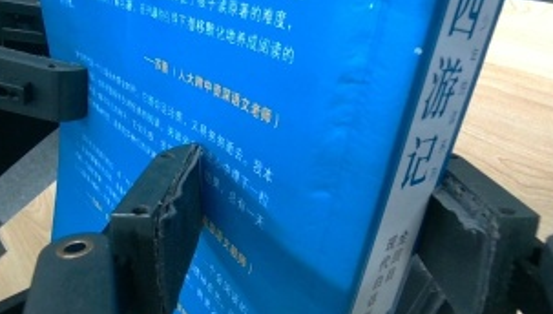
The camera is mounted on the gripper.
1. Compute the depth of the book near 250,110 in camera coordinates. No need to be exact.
77 millimetres
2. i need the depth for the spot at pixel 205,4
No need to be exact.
81 millimetres
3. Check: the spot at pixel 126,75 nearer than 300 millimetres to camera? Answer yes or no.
yes
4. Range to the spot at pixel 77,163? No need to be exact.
181 millimetres
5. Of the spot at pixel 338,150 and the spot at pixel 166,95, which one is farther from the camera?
the spot at pixel 166,95
